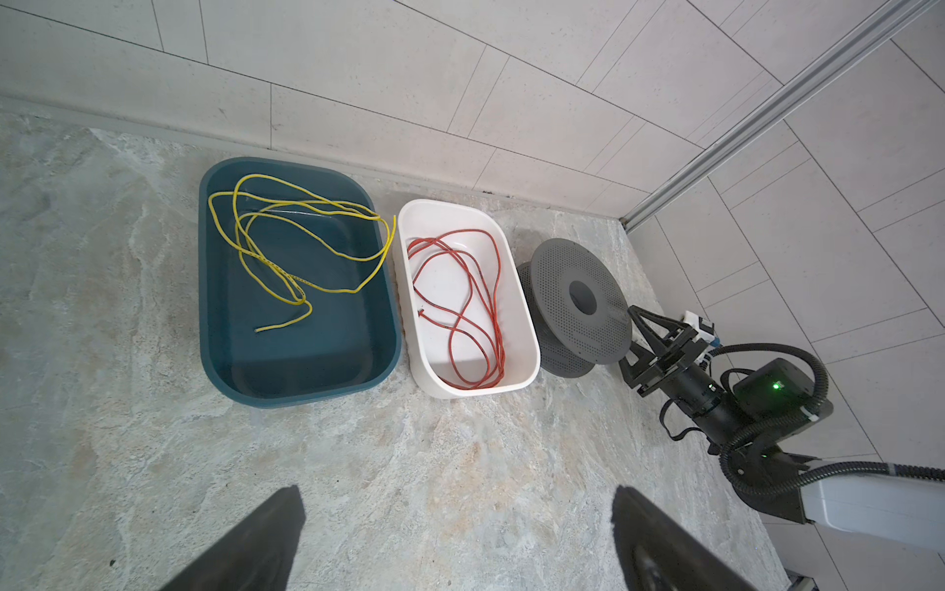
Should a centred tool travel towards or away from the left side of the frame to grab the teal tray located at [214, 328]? Towards.
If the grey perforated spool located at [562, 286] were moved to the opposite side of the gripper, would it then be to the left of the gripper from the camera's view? Yes.
